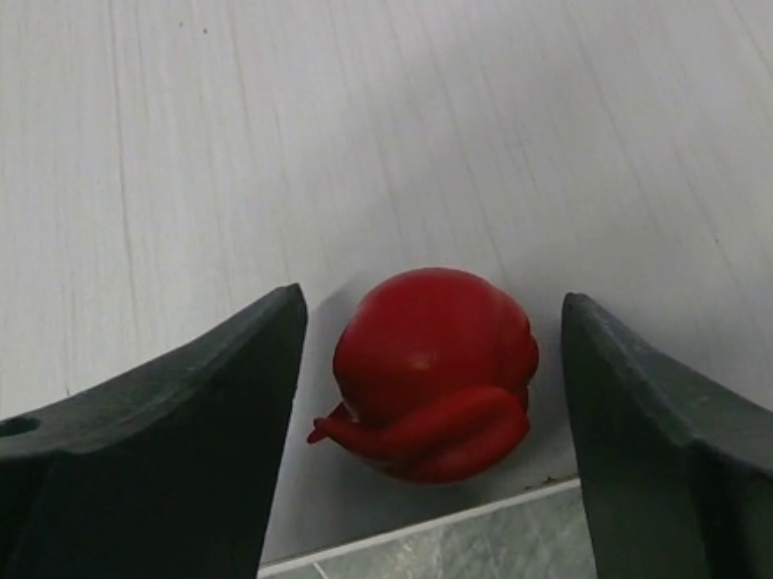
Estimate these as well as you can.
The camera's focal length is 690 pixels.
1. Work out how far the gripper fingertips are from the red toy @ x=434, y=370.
4.4 centimeters
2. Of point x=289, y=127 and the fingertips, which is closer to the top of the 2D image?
point x=289, y=127
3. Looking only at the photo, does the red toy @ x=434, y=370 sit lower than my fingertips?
yes
